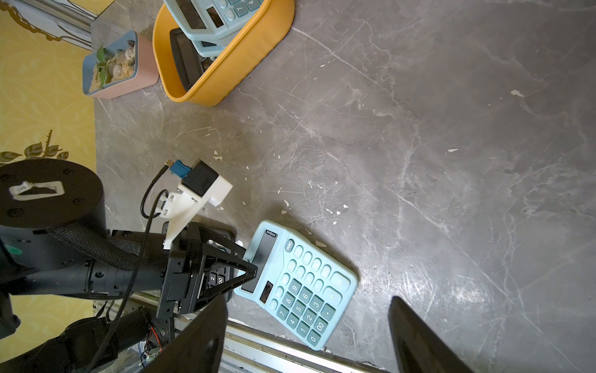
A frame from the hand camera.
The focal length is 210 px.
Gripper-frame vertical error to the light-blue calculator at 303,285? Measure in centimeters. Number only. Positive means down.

15

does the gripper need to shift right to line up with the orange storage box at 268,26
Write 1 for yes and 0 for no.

0

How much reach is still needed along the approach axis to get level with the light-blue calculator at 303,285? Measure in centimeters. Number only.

14

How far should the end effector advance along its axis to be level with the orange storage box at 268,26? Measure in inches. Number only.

11

